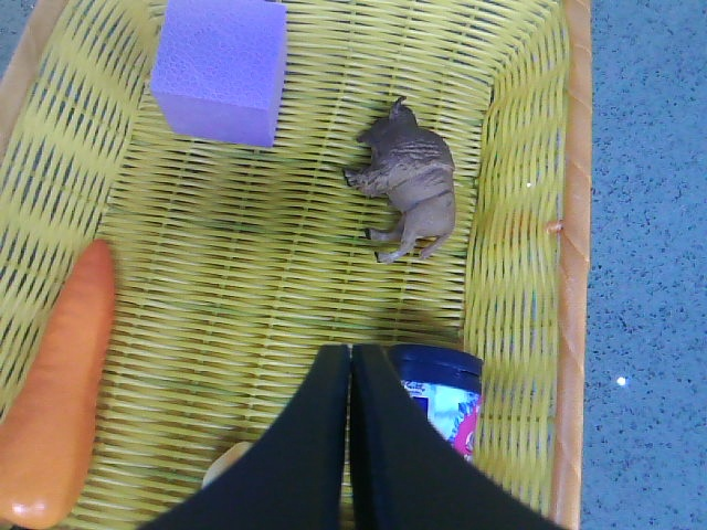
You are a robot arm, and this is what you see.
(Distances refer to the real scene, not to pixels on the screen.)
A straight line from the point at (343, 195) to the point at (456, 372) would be 12.7 centimeters long.
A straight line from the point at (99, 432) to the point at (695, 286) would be 34.3 centimeters long.
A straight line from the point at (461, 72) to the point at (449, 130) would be 4.0 centimeters long.
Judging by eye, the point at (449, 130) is 33.7 centimeters from the camera.
